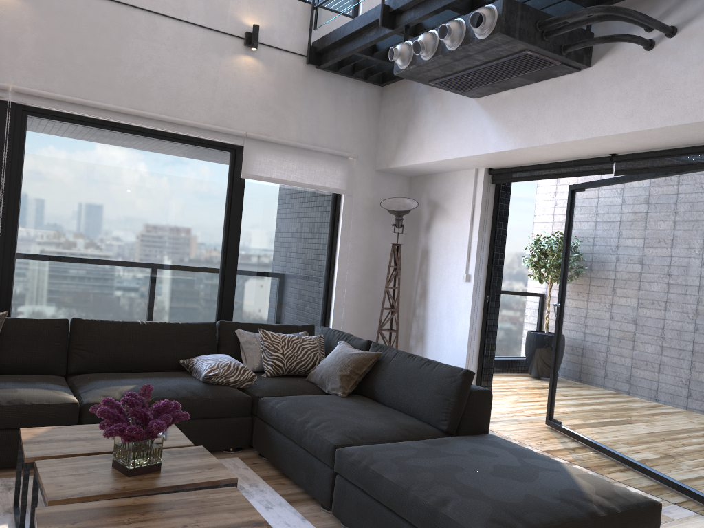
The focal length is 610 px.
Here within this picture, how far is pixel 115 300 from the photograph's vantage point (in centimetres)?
449

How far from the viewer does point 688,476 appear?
3.73m

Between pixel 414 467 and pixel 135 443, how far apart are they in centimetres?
113

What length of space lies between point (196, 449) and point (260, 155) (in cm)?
287

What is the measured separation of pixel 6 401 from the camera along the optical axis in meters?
3.04

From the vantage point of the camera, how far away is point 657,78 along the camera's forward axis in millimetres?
3188

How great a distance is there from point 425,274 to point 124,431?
3.58 metres

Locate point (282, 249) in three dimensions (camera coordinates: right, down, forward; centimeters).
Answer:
(-58, -20, 515)

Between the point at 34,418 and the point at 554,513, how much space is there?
249cm

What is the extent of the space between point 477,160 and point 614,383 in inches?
75.5

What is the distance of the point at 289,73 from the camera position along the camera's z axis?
499cm

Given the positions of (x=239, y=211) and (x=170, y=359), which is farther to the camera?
(x=239, y=211)

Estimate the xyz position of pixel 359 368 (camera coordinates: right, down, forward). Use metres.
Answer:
(0.05, 0.60, 3.85)

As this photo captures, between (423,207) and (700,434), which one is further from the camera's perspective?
(423,207)

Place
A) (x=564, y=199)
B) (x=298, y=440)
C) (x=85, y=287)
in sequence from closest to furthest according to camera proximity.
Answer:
(x=298, y=440) < (x=85, y=287) < (x=564, y=199)

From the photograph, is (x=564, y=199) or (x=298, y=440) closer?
(x=298, y=440)

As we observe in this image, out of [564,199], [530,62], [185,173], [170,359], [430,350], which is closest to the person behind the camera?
[530,62]

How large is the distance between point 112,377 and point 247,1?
9.92 ft

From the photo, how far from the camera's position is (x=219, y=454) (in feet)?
11.9

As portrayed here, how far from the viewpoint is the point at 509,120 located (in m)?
4.09

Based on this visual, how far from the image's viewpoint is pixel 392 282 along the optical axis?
5.65 metres

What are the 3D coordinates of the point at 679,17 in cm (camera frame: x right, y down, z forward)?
(167, -130, 311)

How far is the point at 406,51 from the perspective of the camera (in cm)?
384
